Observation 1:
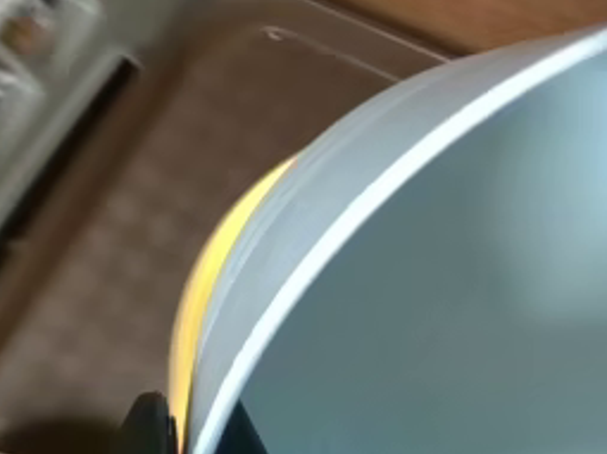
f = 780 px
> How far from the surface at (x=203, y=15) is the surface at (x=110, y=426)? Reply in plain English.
I get 0.182 metres.
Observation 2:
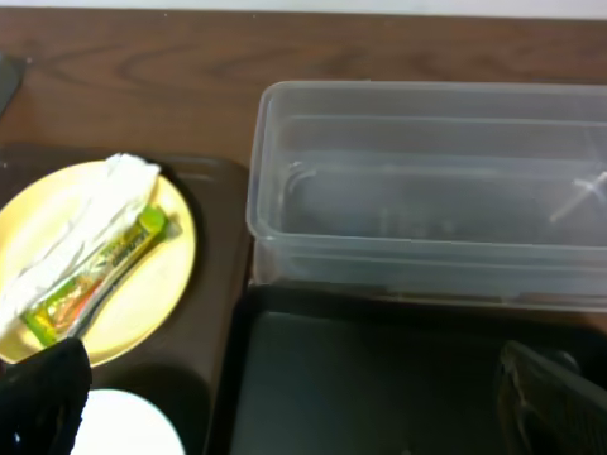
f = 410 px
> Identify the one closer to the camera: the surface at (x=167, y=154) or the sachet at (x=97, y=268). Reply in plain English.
The sachet at (x=97, y=268) is the nearer one.
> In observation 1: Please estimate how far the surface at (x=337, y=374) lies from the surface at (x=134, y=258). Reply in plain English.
Just about 0.202 metres.
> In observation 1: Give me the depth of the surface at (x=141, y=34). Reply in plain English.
Around 0.322 metres.
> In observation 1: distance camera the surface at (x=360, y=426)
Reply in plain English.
It's 0.141 metres away.
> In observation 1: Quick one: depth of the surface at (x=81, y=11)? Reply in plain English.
0.282 metres or so.
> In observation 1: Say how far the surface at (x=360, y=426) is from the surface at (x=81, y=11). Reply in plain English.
Looks like 0.206 metres.
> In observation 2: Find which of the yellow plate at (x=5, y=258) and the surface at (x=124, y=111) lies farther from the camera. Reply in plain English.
The surface at (x=124, y=111) is deeper.
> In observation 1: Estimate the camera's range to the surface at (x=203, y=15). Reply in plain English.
0.342 metres or so.
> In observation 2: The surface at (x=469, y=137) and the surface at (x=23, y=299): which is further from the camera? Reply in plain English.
The surface at (x=469, y=137) is further.
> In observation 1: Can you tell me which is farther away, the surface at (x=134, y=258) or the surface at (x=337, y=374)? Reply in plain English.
That's the surface at (x=134, y=258).
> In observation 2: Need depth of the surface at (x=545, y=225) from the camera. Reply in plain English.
The depth is 0.361 metres.
